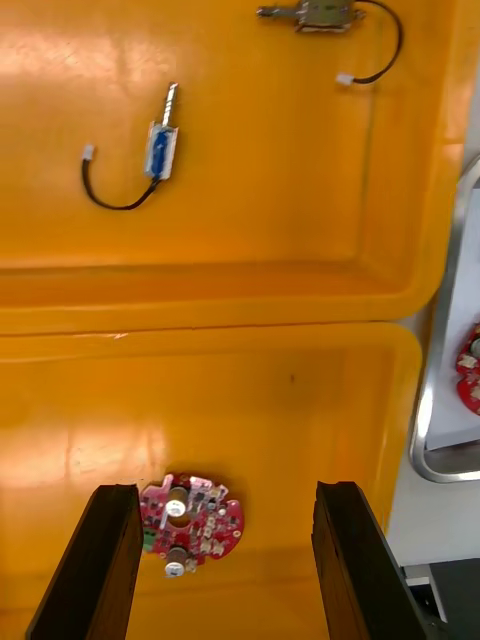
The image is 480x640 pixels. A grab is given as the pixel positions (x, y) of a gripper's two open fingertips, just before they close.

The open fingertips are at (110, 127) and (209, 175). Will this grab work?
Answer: Yes

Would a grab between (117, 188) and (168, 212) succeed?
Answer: No

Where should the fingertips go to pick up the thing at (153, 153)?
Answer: [[128, 139], [191, 169]]

